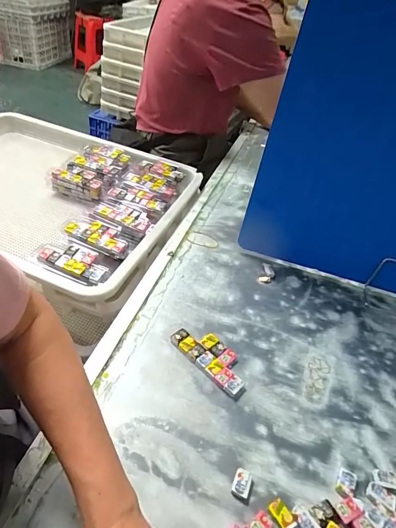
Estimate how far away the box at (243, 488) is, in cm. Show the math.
Edges: (246, 470), (238, 499)
True size ≈ 3.3 cm
Size in pixels = sqrt((246 - 238)^2 + (499 - 470)^2) = 30 px
Focal length ≈ 350 px
Depth = focal length * true size / size in pixels = 350 * 3.3 / 30 = 38.5 cm
